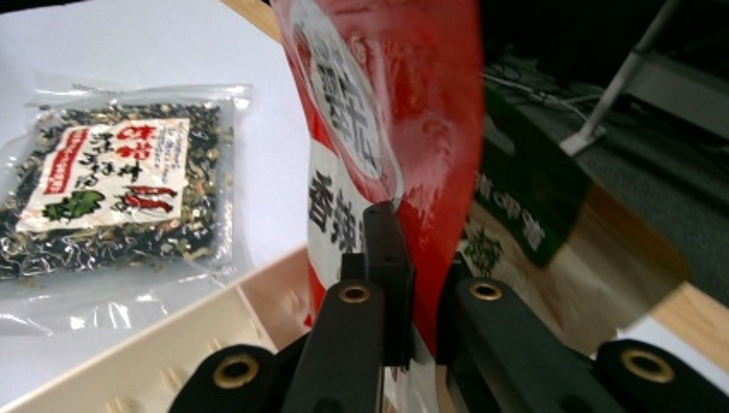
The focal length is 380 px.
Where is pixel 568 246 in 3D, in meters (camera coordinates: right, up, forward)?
(0.060, -0.012, 0.109)

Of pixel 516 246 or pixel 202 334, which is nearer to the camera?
pixel 516 246

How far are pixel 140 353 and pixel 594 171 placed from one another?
5.251 ft

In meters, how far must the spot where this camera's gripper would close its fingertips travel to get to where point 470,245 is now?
0.062

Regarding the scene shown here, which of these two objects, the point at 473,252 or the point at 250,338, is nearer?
the point at 473,252

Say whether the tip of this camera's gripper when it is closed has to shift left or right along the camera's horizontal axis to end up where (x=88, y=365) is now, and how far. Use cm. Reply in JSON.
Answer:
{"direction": "left", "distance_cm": 12.8}

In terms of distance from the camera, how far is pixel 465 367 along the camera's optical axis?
7.0 centimetres

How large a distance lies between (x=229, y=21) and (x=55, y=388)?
487mm

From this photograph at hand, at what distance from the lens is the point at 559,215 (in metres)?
0.107

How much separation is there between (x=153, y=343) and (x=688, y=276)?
0.201 metres

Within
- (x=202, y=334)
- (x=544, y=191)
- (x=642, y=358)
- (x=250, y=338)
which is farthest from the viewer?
(x=250, y=338)

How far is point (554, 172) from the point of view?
102 mm

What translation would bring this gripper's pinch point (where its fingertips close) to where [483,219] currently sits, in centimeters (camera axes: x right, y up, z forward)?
(3.8, 0.2, 3.4)

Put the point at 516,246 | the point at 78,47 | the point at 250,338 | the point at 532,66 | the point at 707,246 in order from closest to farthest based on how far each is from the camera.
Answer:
1. the point at 516,246
2. the point at 250,338
3. the point at 78,47
4. the point at 707,246
5. the point at 532,66

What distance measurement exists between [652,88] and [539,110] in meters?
0.440

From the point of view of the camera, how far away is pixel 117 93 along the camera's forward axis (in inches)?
14.29

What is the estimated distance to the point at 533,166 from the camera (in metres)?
0.108

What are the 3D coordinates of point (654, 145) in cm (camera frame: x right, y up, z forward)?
(122.7, 25.8, 156.8)

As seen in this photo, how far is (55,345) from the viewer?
209mm

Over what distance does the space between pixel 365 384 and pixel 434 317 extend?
0.095 ft

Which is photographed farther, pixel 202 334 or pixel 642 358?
pixel 202 334

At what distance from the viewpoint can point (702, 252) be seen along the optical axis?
1198 mm

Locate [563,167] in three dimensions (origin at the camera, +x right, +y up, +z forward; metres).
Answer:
(0.053, 0.010, 0.098)

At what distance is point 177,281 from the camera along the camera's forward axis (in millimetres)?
233

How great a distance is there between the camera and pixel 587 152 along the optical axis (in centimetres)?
149.1

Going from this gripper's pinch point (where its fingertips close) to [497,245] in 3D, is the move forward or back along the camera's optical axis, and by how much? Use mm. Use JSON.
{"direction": "forward", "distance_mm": 32}

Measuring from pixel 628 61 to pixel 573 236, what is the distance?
4.999 feet
